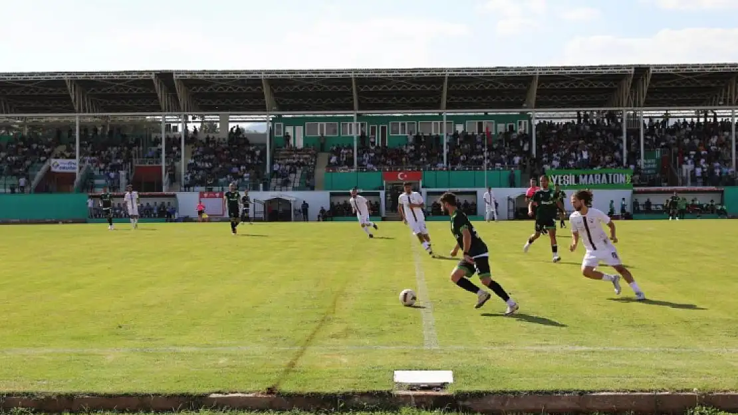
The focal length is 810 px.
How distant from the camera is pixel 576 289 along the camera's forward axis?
1434 centimetres

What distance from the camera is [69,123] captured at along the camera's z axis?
71062 millimetres

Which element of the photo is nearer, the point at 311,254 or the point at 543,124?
the point at 311,254

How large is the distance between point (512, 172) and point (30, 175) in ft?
125

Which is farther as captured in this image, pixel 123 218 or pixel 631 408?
pixel 123 218

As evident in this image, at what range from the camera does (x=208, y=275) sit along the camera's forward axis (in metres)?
16.6

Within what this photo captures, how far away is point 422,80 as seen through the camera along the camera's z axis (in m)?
63.7

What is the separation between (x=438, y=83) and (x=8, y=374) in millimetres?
58591

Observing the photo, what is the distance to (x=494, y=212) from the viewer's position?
48.4m

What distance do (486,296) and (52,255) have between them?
47.4 ft

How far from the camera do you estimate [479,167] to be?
60125 millimetres

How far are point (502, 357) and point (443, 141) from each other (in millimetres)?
59698

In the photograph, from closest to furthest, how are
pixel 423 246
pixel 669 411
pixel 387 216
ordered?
1. pixel 669 411
2. pixel 423 246
3. pixel 387 216

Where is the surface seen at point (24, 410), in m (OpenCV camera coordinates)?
(-2.90, 1.71, 6.82)

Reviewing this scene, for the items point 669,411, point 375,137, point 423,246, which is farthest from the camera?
point 375,137

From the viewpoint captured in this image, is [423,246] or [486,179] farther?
[486,179]

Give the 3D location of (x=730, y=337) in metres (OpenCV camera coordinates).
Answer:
(4.28, 1.54, 9.59)

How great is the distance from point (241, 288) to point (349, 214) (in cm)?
4433

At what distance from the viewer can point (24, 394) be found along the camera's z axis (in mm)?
6984

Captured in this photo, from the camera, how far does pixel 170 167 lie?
64812 millimetres

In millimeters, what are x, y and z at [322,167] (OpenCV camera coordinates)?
(-3804, -3284, 66688)

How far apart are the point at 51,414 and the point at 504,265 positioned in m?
13.0

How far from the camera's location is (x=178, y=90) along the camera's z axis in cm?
6297
